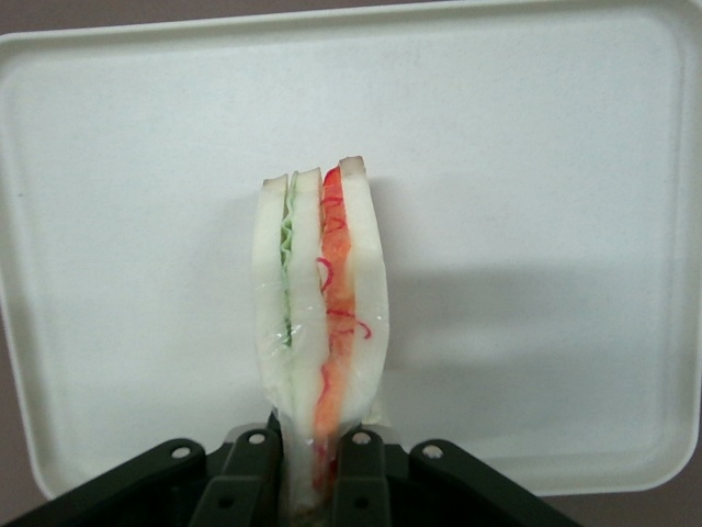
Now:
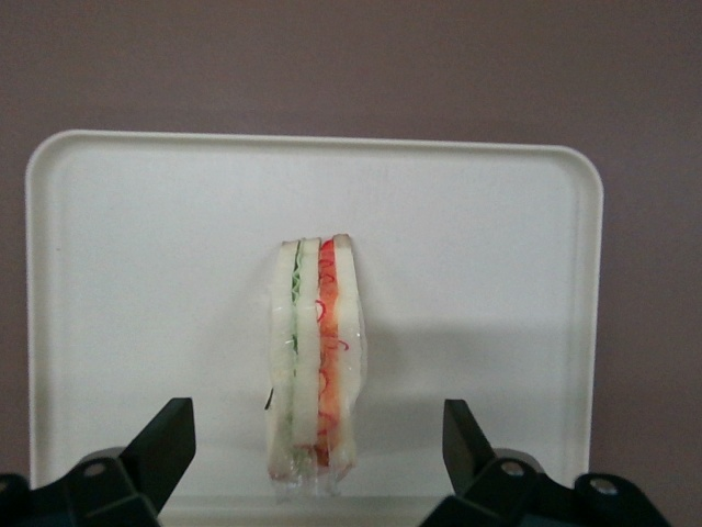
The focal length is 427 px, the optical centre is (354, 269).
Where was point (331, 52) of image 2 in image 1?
out of view
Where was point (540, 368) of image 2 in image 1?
[631, 296]
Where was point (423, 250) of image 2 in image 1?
[473, 155]
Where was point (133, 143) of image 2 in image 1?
[89, 47]
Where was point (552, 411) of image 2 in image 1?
[648, 348]
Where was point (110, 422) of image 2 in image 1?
[111, 394]
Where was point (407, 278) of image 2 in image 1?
[454, 193]
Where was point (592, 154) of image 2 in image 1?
out of view
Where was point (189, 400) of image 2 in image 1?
on the gripper
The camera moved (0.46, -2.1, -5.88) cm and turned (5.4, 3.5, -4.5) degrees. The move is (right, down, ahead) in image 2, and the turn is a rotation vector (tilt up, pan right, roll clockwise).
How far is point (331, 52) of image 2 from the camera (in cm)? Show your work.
Match in image 1: out of view, so can't triangulate
Depth ≈ 27.8 cm
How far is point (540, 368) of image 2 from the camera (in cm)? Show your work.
Match in image 1: (631, 296)
Lens distortion: small
Without the rotation = (631, 296) rotated by (-5.4, -3.5, 4.5) degrees = (594, 355)
Shift in x = 594 − 540 = 54 px
Pixels from centre = 594 − 354 = 240 px
Depth = (focal length × move right − pixels from centre × move ahead) / shift = (427 × 0.46 − 240 × (-5.88)) / 54 = (196.42 − (-1411.2)) / 54 = 1607.62 / 54 = 29.8 cm
